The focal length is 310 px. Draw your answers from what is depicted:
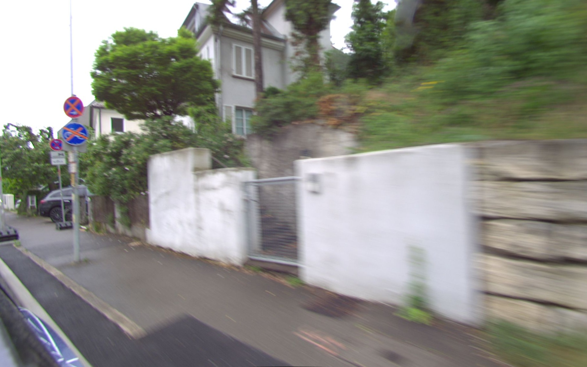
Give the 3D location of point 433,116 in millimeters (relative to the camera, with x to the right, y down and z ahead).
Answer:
(1999, -887, 4213)

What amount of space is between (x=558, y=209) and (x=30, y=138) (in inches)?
882

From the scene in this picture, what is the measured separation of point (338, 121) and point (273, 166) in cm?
181

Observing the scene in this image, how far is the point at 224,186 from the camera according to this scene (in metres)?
4.97

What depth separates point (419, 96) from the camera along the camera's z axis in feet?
13.6

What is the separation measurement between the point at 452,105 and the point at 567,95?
1.09 metres

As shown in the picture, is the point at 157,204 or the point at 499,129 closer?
the point at 499,129

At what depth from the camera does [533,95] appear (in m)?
3.34

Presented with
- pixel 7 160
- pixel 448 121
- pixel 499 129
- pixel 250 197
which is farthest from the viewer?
pixel 7 160

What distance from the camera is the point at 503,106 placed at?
352 centimetres

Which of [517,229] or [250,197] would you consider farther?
[250,197]

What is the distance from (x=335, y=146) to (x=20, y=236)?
33.7ft

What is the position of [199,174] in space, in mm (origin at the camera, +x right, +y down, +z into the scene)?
(-1594, -135, 5436)

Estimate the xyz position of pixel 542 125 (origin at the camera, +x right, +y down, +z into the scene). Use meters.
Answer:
(2.58, -0.56, 3.11)

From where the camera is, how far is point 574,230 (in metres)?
2.33

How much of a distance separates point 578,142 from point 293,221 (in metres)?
4.58

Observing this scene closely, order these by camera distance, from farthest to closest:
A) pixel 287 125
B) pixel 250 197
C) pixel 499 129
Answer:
pixel 287 125, pixel 250 197, pixel 499 129

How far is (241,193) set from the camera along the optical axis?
4.89 m

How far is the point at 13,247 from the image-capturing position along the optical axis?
7.62 meters

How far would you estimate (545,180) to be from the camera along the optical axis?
2.46 m

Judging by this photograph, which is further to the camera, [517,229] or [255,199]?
[255,199]

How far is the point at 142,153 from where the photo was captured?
687cm

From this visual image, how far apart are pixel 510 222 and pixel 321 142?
371 centimetres
